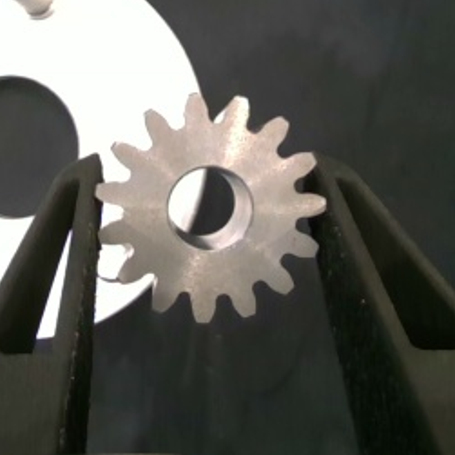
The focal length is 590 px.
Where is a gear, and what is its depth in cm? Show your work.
Location: (209, 265)
Endpoints: (124, 214), (322, 198)
Apparent size = √((322 − 124)² + (214 − 198)²) = 199 px
Actual size ≈ 3.6 cm
Distance = focal length × actual size / apparent size = 590 × 3.6 / 199 = 10.7 cm
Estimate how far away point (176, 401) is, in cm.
21.4
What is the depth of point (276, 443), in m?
0.211
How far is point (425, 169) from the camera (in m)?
0.199
